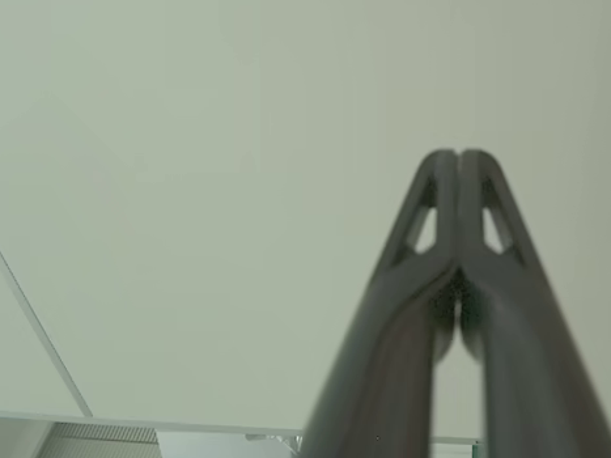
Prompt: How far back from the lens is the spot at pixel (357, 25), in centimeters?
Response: 71.0

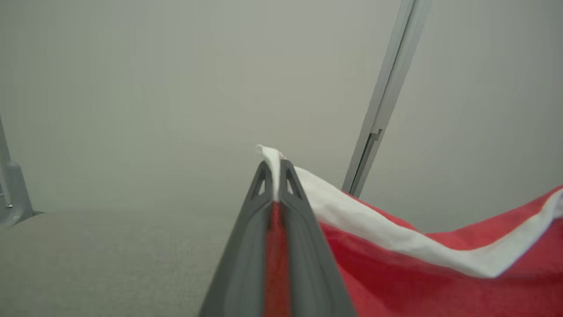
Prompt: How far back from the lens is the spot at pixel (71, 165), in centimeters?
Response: 59.4

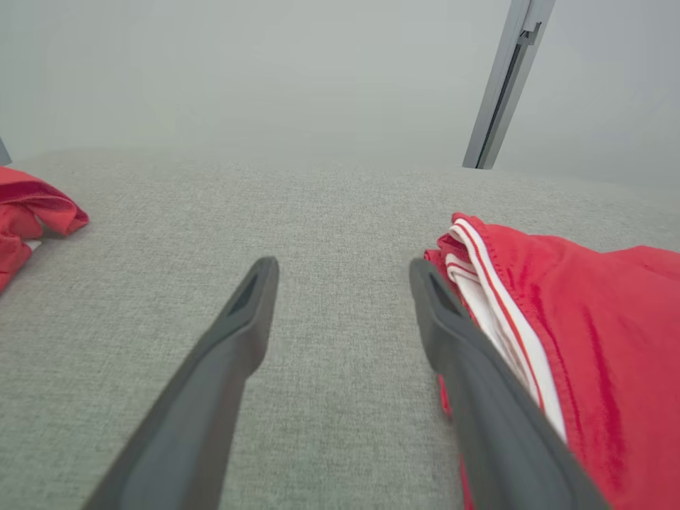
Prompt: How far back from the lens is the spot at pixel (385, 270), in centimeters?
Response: 22.5

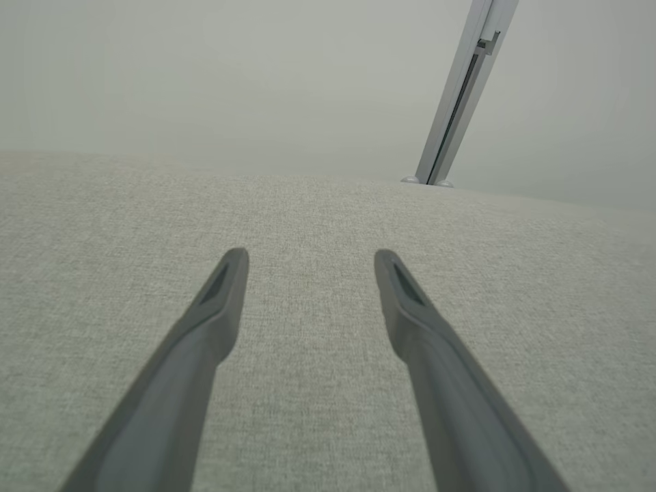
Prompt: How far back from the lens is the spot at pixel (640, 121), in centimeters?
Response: 58.5

